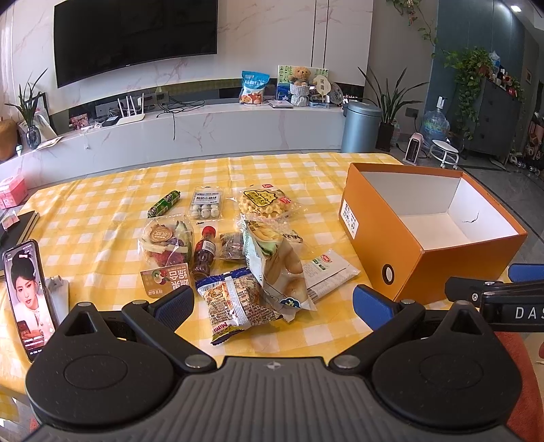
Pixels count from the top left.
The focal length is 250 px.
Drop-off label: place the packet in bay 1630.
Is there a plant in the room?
Yes, there are green plants in the room.
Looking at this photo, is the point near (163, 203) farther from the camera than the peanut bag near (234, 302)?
yes
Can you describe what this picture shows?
A black gripper reaches over a table holding assorted snack packets and an open box, with a screen and plants in the room behind.
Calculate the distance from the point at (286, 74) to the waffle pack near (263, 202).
1.528 m
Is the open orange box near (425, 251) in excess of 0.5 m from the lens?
no
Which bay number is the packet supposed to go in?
The packet should go in bay 1630.
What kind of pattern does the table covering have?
A checked grid pattern
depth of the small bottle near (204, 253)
0.350 m
